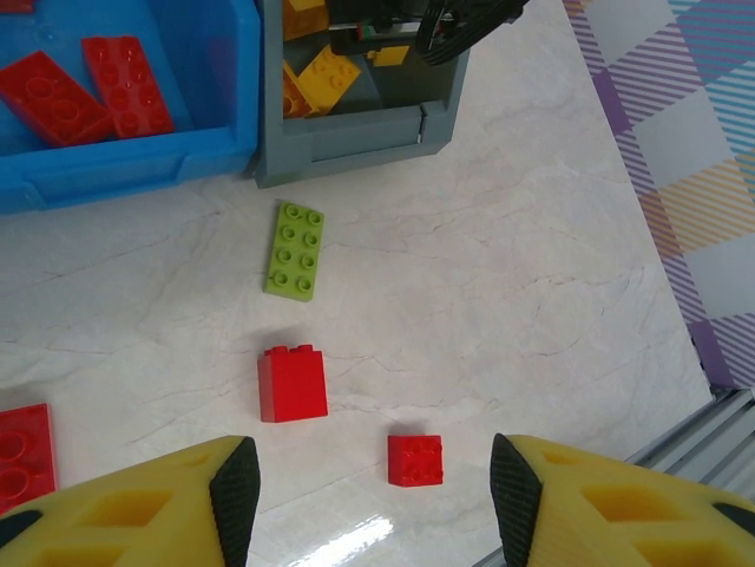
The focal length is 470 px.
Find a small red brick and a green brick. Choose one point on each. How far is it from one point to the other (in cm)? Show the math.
Small red brick: at (415, 460), depth ≈ 30.4 cm
Green brick: at (295, 249), depth ≈ 31.0 cm
Offset in the image plane ≈ 16.0 cm
Depth offset = 31.0 − 30.4 = 0.6 cm
Straight-line distance = √(offset in the image plane² + depth offset²) = √(16.0² + 0.6²) = 16.0 cm
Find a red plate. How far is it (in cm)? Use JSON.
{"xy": [21, 455], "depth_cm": 21.0}
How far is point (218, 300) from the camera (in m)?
0.288
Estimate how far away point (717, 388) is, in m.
0.560
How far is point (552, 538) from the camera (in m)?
0.065
